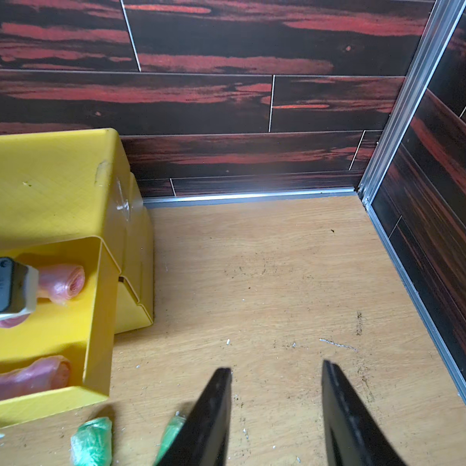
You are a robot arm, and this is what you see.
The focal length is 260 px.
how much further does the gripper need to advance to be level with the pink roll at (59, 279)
approx. 16.4 centimeters

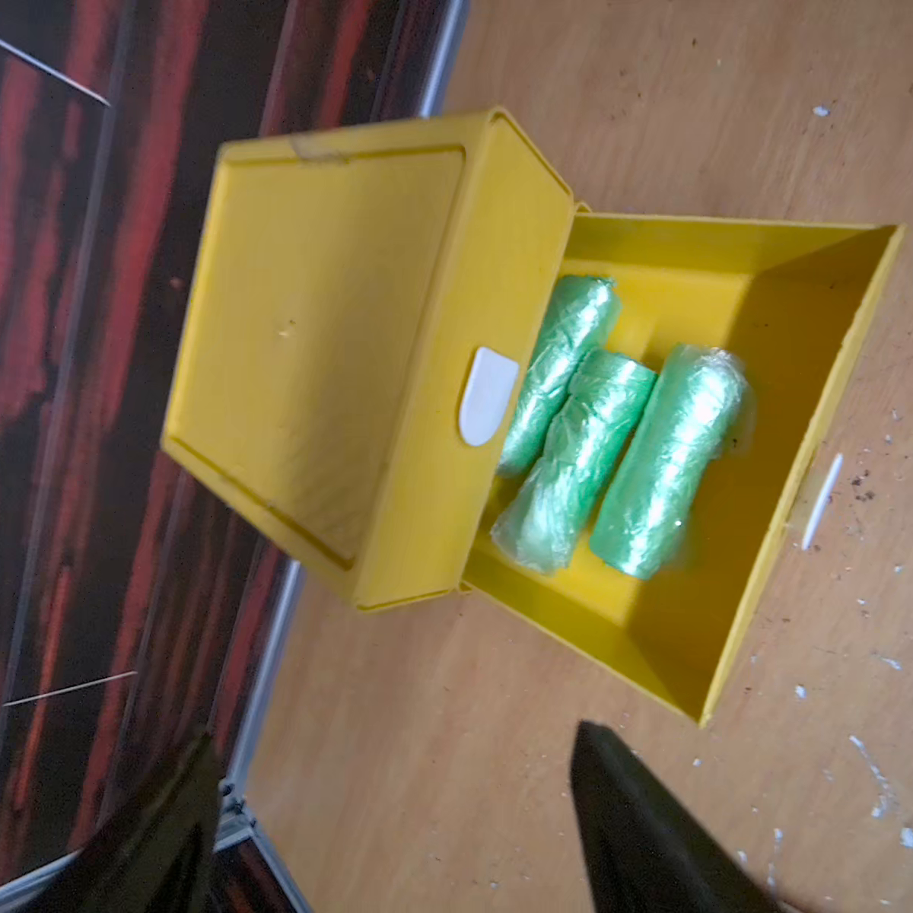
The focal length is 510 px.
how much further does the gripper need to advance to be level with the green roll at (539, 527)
approx. 15.7 centimeters

